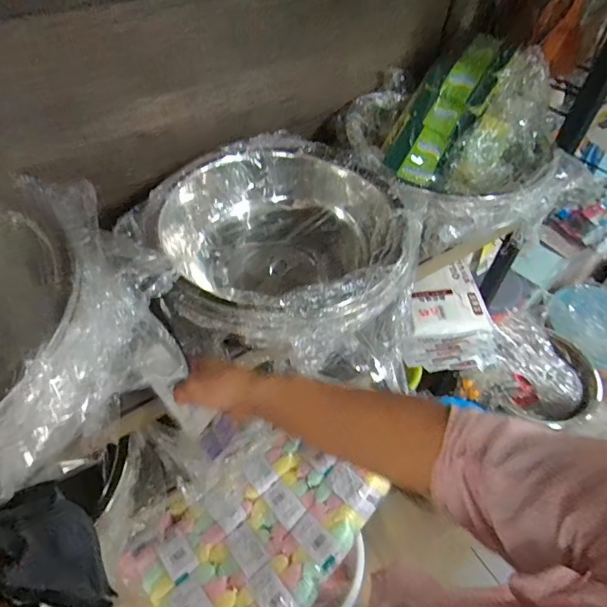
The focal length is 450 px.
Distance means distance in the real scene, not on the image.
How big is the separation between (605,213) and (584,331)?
0.400 m

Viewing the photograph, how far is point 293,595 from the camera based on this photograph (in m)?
0.794

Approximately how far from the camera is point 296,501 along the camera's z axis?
89.2 centimetres

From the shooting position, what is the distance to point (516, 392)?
4.209ft

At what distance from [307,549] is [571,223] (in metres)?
1.313

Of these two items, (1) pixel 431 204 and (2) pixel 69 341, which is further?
(1) pixel 431 204

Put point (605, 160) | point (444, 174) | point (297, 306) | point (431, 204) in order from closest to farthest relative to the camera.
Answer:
point (297, 306) < point (431, 204) < point (444, 174) < point (605, 160)

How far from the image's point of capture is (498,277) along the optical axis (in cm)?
117.3

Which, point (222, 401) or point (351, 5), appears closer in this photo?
point (222, 401)

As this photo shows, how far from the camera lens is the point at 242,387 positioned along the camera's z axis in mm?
488

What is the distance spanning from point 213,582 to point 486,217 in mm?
778

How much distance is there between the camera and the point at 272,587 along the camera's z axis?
0.794m

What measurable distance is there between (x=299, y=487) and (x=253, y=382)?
507 mm

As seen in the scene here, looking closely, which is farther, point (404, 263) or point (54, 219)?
point (404, 263)

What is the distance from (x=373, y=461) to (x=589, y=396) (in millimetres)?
1138

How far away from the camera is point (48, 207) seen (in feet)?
1.569

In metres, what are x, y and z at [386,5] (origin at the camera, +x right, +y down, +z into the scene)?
(0.136, -0.488, 0.733)

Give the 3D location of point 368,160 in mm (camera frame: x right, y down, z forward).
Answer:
(96, -212, 666)

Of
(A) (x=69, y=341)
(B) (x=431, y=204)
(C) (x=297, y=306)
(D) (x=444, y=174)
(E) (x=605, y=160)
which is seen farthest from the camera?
(E) (x=605, y=160)

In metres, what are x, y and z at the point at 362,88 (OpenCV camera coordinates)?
(0.106, -0.391, 0.815)

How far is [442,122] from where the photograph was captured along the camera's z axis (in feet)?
2.543

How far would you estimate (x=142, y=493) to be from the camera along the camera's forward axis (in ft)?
2.407

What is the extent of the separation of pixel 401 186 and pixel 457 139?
19.2 cm
